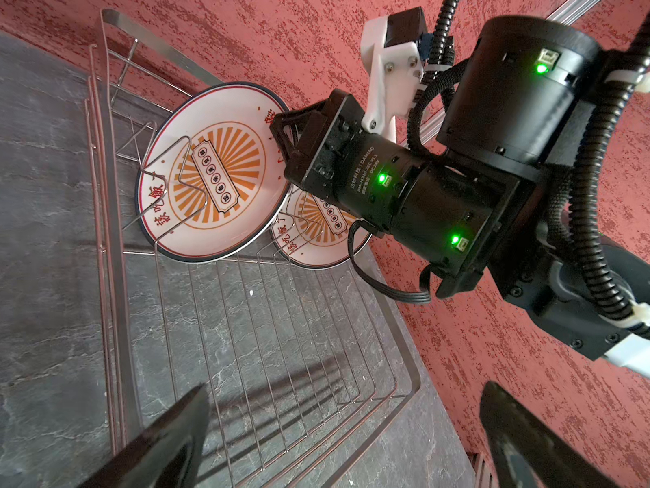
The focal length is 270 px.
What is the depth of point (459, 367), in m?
0.694
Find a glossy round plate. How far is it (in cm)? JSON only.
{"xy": [216, 202], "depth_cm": 26.9}
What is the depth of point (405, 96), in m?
0.212
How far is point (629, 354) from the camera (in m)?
0.150
